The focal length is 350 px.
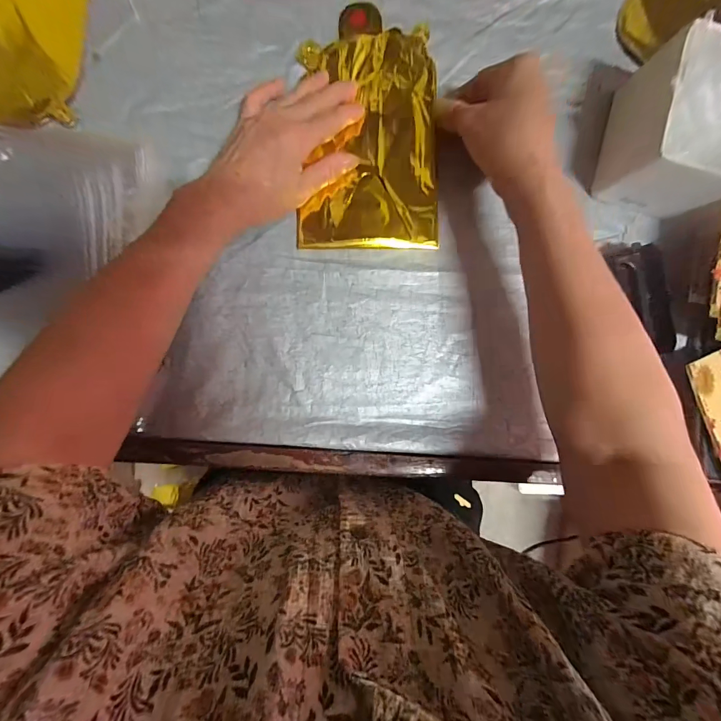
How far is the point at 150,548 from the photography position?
21.5cm

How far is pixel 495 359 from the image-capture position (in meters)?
0.352

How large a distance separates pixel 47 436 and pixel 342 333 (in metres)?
0.228

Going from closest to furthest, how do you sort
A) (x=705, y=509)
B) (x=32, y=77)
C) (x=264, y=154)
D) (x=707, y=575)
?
(x=707, y=575), (x=705, y=509), (x=264, y=154), (x=32, y=77)

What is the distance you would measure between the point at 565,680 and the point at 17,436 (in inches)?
12.84

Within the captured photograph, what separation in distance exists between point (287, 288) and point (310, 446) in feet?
0.495

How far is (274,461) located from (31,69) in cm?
41.8

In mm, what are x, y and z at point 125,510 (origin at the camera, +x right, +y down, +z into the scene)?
(-166, 106, 248)

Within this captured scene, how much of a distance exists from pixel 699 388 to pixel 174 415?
50.2cm

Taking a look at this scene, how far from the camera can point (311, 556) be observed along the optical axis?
24.4 cm

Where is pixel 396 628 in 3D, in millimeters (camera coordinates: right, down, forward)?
(21, 160, 209)

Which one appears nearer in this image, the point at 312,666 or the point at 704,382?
the point at 312,666

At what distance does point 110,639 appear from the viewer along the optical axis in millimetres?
167

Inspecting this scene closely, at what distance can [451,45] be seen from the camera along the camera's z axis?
357 mm

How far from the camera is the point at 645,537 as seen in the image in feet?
0.671

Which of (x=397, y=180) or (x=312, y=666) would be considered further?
(x=397, y=180)

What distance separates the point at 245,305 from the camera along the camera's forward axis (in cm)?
33.3

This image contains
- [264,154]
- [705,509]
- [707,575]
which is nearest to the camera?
[707,575]

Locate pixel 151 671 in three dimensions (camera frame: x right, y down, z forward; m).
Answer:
(-0.104, 0.154, 0.174)

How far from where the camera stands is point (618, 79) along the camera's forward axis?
14.14 inches

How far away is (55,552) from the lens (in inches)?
7.21

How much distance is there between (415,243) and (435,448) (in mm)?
202

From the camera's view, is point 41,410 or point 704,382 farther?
point 704,382
